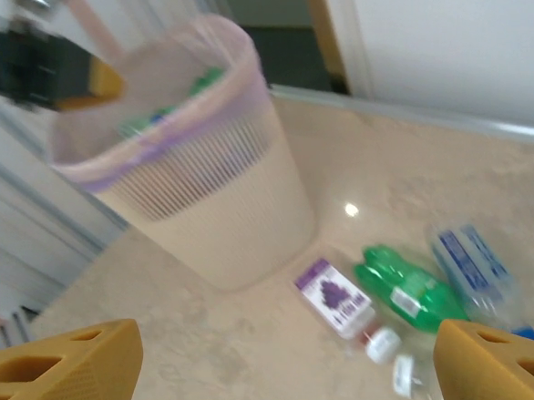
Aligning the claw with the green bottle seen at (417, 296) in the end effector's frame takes 0.14 metres to the right and 0.19 metres down.
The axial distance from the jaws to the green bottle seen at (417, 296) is 0.23 metres.
